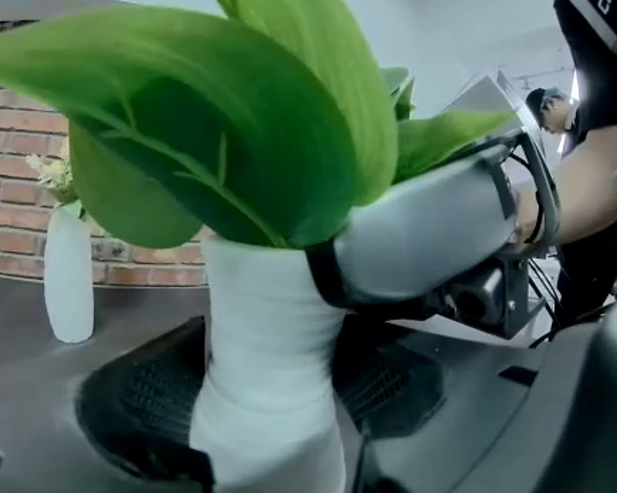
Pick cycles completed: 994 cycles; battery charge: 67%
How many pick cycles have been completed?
994 cycles
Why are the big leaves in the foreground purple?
The big leaves in the foreground are green, not purple.
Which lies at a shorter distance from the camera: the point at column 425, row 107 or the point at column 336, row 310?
the point at column 336, row 310
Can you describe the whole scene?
A white vase with broad green leaves stands close to the camera, with black gripper parts around it and a grey mechanical arm beside it. On the left, another white vase with pale flowers stands on a dark surface in front of a brick wall. On the right, someone's bare arm is near the equipment, and a person in a dark cap is further back.
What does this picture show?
A close-up wrist or gripper camera view shows a white vase holding large green leaves, with a second white vase and some people behind it.
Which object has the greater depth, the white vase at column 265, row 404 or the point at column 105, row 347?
the point at column 105, row 347
